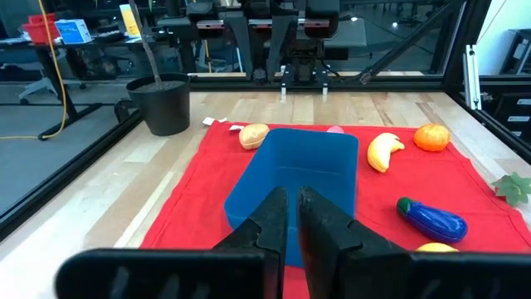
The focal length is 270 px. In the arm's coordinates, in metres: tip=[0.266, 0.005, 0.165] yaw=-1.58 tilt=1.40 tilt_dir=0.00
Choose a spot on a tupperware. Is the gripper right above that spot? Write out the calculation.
Tupperware: pixel (299, 179)
Going straight down, the gripper lands: below the picture
Gap right in the picture ≈ 0.030 m
Gap up in the picture ≈ 0.240 m
Picture right, in the arm's axes = (cos(yaw), sin(yaw)) = (cos(-1.58), sin(-1.58)) = (-0.009, -1.000)
Picture up, in the arm's axes = (-sin(yaw), cos(yaw)) = (1.000, -0.009)
Move = gap right × picture right + gap up × picture up = 0.030 × (-0.009, -1.000) + 0.240 × (1.000, -0.009) = (0.240, -0.032) m
Goal = tip + move = (0.266, 0.005) + (0.240, -0.032) = (0.506, -0.027) m
Length of the move = √(0.240² + (-0.032)²) = 0.242 m
Lined up (within 0.02 m)? 0.242 ≥ 0.02, so no
